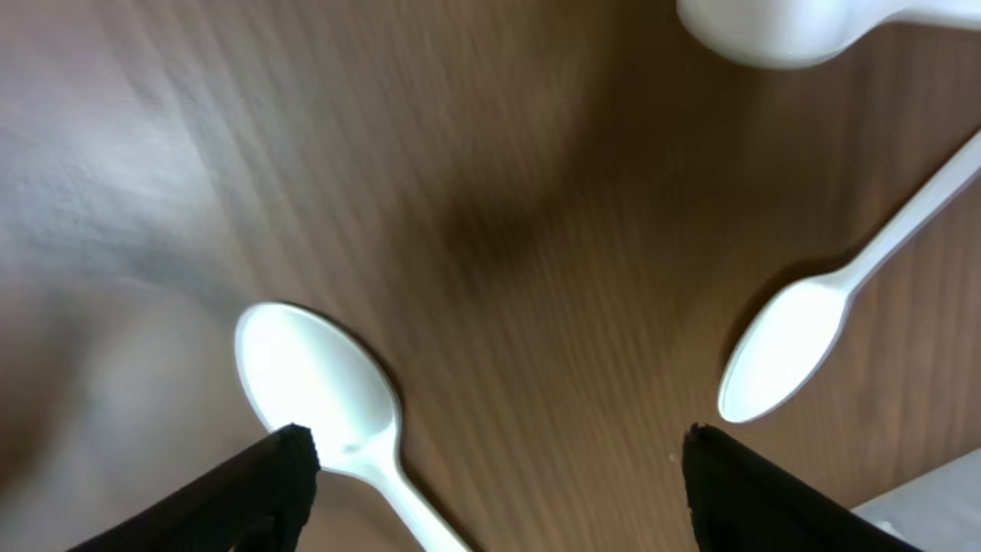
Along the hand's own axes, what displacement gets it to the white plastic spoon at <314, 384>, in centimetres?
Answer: Left by 5.2 cm, down by 2.0 cm and forward by 4.6 cm
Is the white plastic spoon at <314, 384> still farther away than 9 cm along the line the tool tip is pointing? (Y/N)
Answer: N
